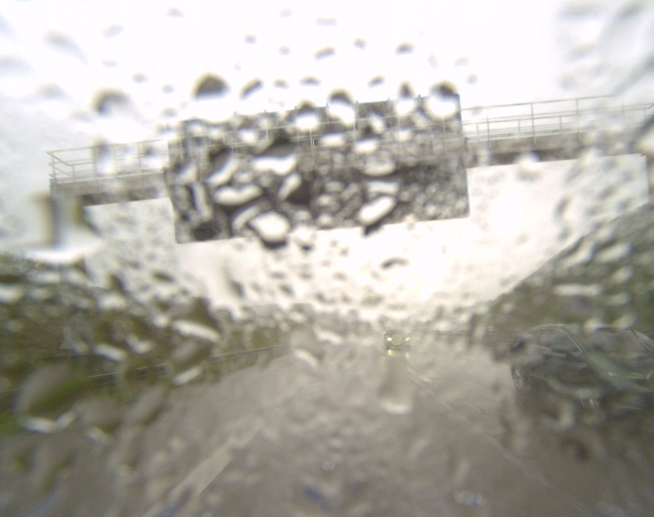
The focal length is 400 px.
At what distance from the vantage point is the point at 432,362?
18.5 meters

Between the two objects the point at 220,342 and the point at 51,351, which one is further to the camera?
the point at 220,342

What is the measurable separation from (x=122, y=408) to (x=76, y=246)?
841 centimetres

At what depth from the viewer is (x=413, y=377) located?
42.7ft

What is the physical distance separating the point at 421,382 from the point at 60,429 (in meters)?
9.05

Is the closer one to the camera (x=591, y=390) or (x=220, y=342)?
(x=591, y=390)

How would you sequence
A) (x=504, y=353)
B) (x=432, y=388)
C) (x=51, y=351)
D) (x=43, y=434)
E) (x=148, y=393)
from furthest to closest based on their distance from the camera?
(x=51, y=351) → (x=148, y=393) → (x=432, y=388) → (x=504, y=353) → (x=43, y=434)

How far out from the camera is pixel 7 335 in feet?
45.5

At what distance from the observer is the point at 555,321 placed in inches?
2716

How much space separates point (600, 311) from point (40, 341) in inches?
2615

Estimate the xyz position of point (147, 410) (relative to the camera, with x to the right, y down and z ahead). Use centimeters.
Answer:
(-408, 348, 884)

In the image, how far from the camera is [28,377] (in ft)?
38.7

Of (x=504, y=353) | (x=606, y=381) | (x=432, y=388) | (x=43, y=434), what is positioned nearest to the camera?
(x=43, y=434)

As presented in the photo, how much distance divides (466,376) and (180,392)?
9040 mm

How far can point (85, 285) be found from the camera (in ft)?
50.0

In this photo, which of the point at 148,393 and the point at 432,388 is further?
the point at 148,393

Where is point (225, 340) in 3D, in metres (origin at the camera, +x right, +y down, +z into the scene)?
(-8.20, 6.84, 32.45)

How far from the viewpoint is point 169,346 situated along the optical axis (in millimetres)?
23251

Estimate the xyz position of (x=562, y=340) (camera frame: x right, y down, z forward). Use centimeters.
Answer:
(510, 176, 827)

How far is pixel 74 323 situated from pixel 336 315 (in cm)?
1001

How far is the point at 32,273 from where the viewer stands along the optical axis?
66.2 ft

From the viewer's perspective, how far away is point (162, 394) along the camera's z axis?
1098 centimetres

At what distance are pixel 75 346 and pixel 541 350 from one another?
48.1 ft
